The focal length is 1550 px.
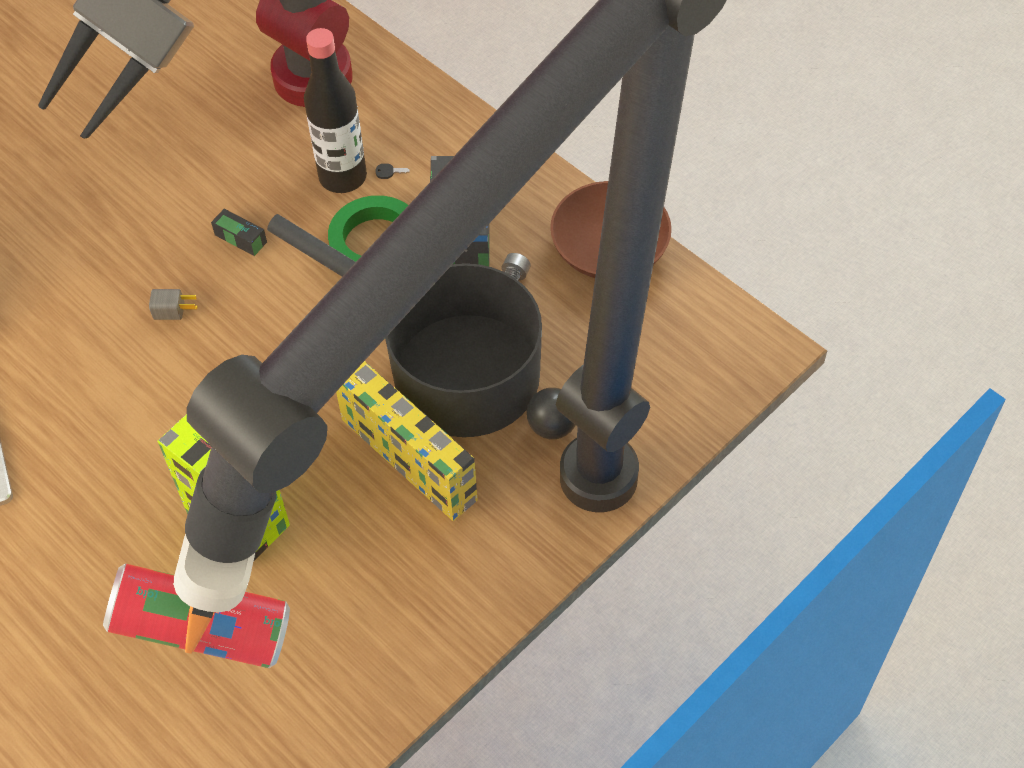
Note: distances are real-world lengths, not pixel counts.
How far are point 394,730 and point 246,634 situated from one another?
39.1 cm

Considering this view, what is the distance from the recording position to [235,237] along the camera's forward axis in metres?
1.842

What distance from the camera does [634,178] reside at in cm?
125.7

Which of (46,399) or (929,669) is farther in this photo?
(929,669)

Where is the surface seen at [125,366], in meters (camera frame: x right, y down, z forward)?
(-0.440, -0.020, 1.769)

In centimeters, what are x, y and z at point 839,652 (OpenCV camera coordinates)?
(38.2, 31.3, 181.2)

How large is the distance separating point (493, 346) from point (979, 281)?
52.41 inches

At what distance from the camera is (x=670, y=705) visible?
235.8cm

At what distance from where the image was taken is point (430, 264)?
1047 mm

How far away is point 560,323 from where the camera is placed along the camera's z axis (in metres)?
1.791

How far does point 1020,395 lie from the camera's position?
2.648 m

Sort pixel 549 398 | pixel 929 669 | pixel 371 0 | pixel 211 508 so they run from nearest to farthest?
pixel 211 508 → pixel 549 398 → pixel 929 669 → pixel 371 0

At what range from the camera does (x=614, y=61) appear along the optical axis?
1.085m

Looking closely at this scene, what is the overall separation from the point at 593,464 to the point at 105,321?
2.005 feet

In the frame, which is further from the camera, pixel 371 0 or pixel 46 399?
pixel 371 0

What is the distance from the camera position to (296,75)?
1963mm

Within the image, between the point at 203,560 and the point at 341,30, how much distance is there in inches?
39.16
